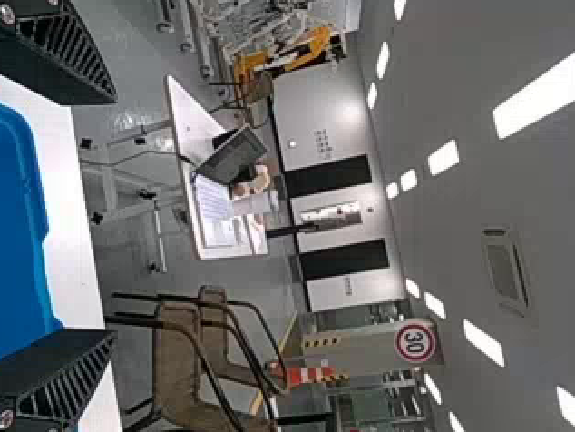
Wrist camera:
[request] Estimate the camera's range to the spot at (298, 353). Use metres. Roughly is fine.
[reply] Roughly 7.89 metres.
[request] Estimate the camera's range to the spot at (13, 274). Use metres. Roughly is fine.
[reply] Roughly 0.35 metres.
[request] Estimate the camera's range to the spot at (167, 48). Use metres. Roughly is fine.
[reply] Roughly 3.47 metres.
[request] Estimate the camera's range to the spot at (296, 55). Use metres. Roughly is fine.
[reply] Roughly 6.49 metres.
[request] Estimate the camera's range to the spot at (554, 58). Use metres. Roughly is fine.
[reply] Roughly 2.77 metres.
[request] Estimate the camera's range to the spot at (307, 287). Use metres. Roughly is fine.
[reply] Roughly 9.84 metres.
